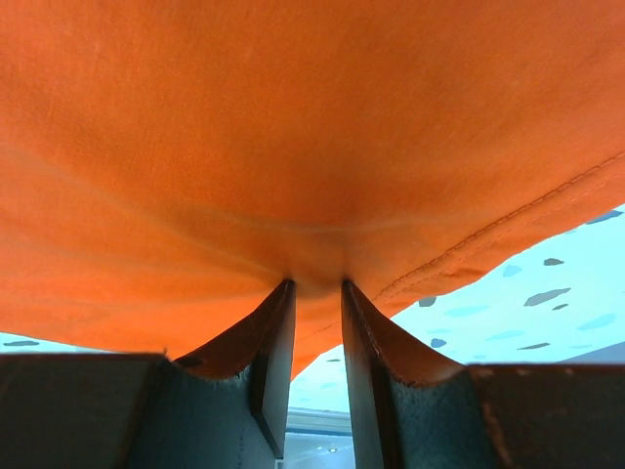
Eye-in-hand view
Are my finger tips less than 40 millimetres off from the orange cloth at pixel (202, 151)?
No.

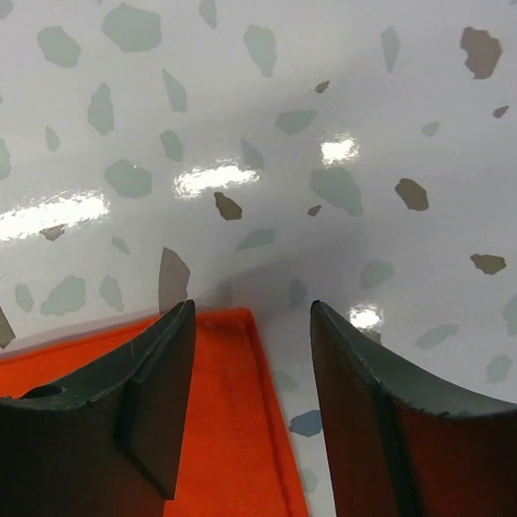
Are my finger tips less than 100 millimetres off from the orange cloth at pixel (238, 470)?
Yes.

